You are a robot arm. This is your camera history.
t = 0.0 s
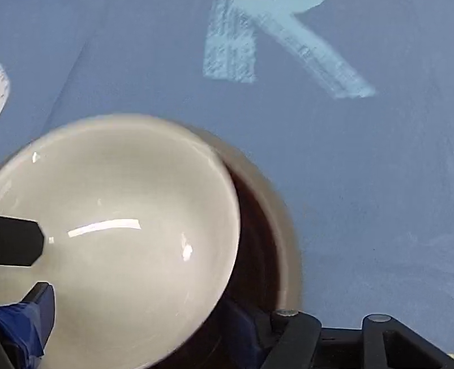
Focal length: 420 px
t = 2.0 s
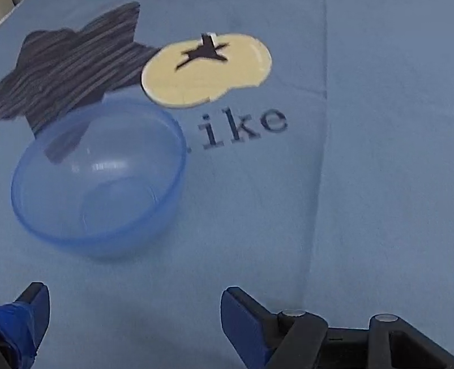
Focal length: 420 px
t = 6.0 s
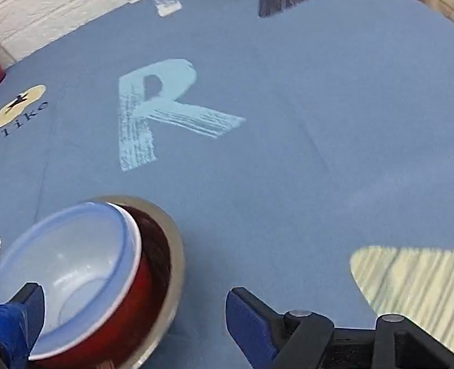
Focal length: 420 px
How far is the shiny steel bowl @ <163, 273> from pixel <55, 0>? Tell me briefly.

Looks like 0.752 meters.

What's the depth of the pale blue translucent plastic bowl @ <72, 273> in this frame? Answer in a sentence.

Its depth is about 0.251 meters.

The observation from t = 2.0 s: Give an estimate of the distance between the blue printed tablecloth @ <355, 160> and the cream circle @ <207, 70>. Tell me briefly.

Approximately 0.140 meters.

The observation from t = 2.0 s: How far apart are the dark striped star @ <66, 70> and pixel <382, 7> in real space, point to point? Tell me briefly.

Best guess: 0.305 meters.

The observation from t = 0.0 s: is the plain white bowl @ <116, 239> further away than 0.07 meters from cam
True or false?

True

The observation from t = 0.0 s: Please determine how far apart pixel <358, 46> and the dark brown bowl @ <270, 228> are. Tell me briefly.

approx 0.204 meters

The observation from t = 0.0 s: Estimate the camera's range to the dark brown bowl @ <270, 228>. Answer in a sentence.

The camera is 0.145 meters from the dark brown bowl @ <270, 228>.

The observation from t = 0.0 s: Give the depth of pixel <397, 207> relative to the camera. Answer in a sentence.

It's 0.218 meters away.

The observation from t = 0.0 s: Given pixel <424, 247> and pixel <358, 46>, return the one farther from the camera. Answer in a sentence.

I'd go with pixel <358, 46>.

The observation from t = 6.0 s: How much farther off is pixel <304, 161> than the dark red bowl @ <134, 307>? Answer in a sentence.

That's about 0.101 meters.

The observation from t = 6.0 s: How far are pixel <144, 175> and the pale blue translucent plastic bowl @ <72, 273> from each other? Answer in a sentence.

I get 0.117 meters.

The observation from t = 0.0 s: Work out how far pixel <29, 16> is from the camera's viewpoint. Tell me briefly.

Somewhere near 0.310 meters.

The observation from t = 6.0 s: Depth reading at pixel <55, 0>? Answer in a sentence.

The depth is 0.755 meters.

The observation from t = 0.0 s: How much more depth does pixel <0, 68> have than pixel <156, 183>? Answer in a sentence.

The gap is 0.123 meters.

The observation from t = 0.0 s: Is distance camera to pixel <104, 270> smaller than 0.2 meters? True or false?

True

